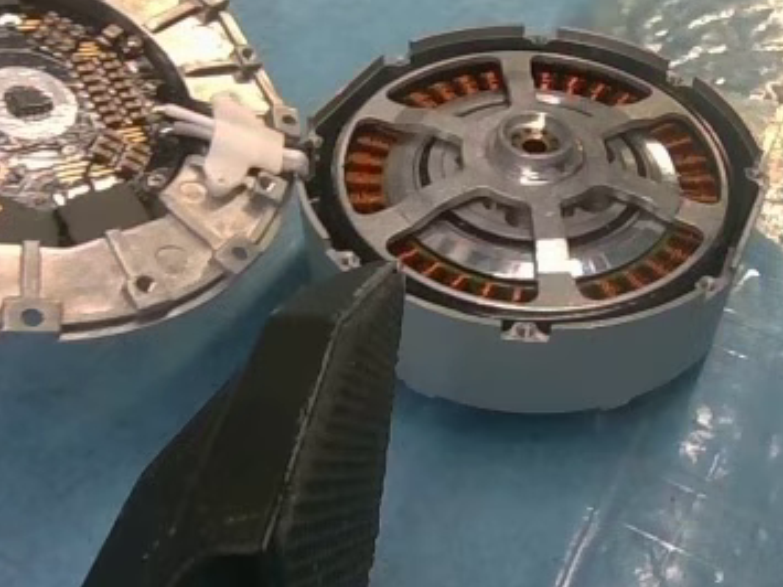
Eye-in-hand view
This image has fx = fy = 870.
width (the copper-wound motor housing at column 559, row 190) = 0.087m.
